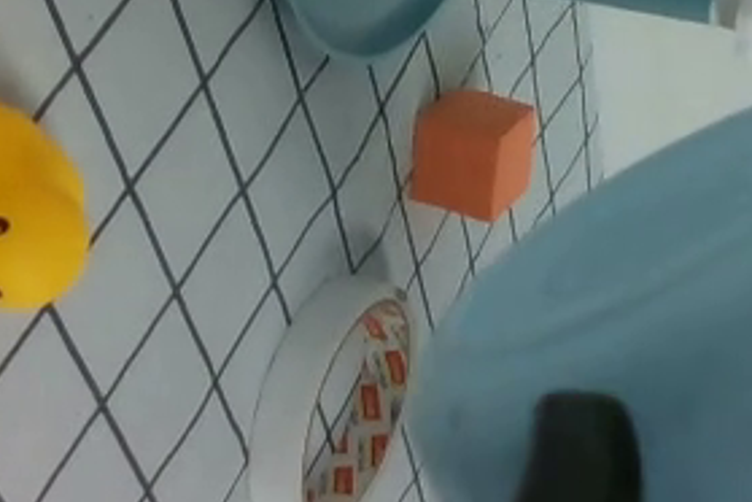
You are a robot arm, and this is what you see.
Q1. Confirm or deny: the orange cube is wider than 91 mm. Write 1 for yes and 0 for no.
A1. 0

Q2. I'd like the distance from the camera to the orange cube. Give it in mm. No need to be exact.
A2. about 621 mm

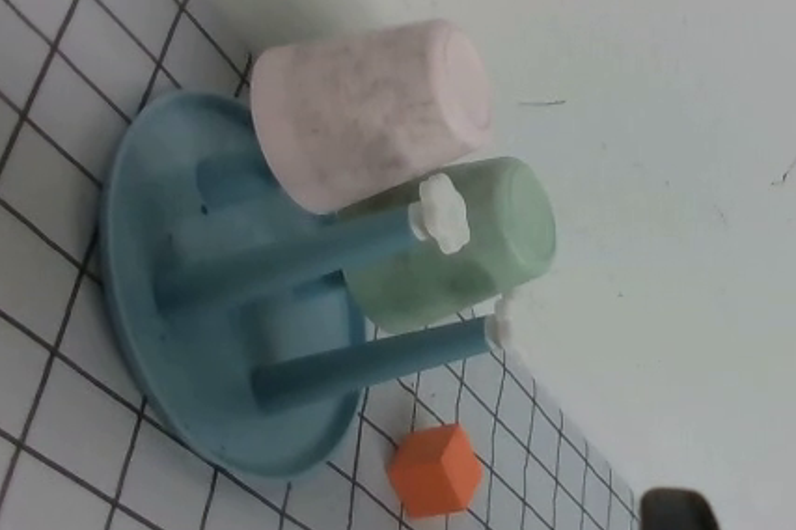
Q3. Confirm or deny: the pale pink cup near column 364, row 112 is wider than 120 mm. Write 1 for yes and 0 for no.
A3. 0

Q4. I'd like the distance from the camera to the pale pink cup near column 364, row 112. Give it in mm. No need to be exact.
A4. about 481 mm

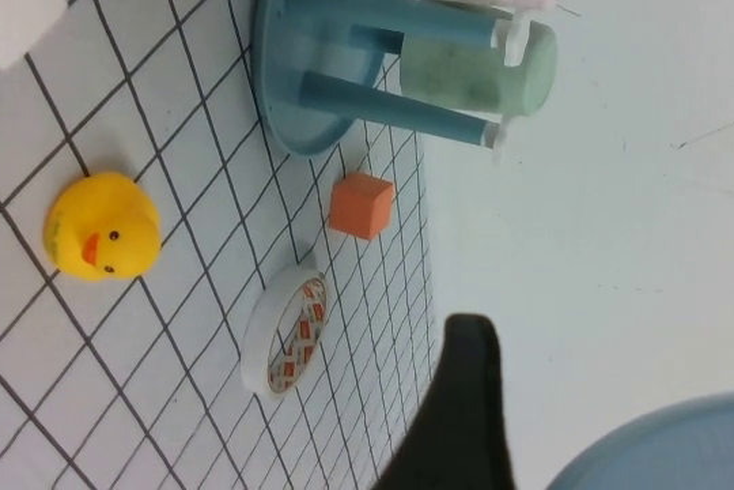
Q5. I'd like the distance from the camera to the orange cube. Give it in mm. No need to be exact.
A5. about 620 mm

